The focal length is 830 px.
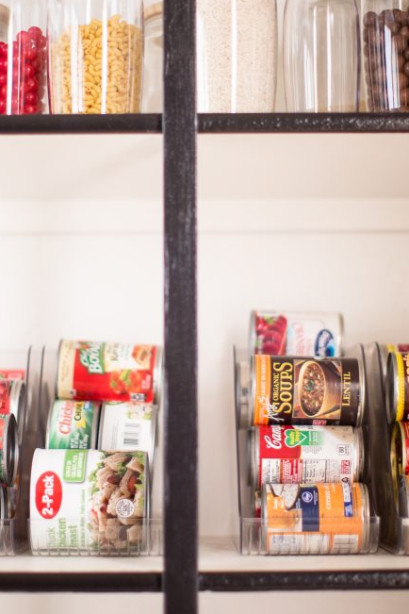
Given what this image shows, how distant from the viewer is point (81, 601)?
1231 mm

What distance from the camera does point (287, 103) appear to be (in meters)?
1.04

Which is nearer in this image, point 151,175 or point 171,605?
point 171,605

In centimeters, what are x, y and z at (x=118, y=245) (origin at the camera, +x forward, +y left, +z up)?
(125, 13, 9)

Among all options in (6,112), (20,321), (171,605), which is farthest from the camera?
(20,321)

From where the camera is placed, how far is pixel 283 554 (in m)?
0.97

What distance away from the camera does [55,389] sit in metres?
1.09

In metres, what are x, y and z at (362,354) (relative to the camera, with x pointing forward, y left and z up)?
(1.10, -0.21, -0.06)

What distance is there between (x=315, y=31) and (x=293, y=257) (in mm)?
353

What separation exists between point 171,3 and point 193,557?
0.57m

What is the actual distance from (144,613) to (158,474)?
8.5 inches

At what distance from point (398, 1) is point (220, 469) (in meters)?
0.68

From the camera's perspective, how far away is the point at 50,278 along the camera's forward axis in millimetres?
1253

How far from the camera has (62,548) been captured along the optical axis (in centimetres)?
95

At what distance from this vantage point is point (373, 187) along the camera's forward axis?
118cm

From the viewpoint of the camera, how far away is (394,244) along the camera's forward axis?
1.27m

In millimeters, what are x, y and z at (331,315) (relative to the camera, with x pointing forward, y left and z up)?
(1134, -172, -11)

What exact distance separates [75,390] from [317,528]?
343 millimetres

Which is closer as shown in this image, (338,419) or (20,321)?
(338,419)

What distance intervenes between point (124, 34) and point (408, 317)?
1.97 ft

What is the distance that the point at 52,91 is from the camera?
0.99 meters

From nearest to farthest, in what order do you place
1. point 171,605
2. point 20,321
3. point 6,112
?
point 171,605, point 6,112, point 20,321
